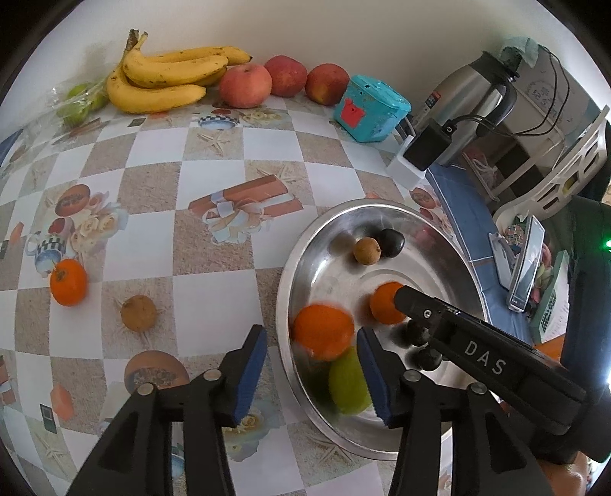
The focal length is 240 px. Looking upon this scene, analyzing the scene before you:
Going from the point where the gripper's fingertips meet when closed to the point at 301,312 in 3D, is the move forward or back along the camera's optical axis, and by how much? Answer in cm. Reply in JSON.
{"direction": "forward", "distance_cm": 2.3}

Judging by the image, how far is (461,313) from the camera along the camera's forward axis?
0.296 ft

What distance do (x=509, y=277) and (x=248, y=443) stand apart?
474 mm

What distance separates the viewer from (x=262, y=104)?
275 mm

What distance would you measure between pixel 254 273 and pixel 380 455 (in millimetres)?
170

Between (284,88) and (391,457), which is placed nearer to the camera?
(391,457)

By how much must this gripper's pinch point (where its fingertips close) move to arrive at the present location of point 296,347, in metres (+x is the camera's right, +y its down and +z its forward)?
(-0.008, 0.018, 0.019)

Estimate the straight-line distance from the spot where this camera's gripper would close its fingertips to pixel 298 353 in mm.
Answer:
30

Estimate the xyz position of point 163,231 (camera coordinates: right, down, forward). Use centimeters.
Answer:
(-12.2, -3.1, 16.7)

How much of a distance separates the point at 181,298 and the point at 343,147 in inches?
10.45

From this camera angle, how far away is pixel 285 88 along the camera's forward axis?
0.916 ft

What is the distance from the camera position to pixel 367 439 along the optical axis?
0.135 meters

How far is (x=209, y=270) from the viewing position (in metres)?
0.169

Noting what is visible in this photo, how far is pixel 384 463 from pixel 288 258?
0.648ft

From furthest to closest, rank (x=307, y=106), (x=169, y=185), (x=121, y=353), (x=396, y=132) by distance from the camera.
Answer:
(x=396, y=132)
(x=307, y=106)
(x=169, y=185)
(x=121, y=353)

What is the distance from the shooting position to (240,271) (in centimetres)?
17.8

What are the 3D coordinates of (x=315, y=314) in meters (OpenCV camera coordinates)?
(0.004, 0.030, 0.149)

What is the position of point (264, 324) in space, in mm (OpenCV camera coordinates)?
(-33, 42, 168)

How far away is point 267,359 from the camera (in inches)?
6.26

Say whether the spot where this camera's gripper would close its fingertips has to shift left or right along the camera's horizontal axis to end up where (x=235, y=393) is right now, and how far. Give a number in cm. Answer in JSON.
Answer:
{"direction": "left", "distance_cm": 2.6}

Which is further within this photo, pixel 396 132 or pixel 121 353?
pixel 396 132

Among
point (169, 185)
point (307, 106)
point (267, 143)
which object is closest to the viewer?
point (169, 185)

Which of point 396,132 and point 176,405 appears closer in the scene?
point 176,405

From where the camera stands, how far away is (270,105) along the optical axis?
0.915 ft

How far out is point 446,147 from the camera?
9.03 inches

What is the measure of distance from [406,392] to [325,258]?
0.462 ft

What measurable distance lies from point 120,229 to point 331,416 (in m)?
0.225
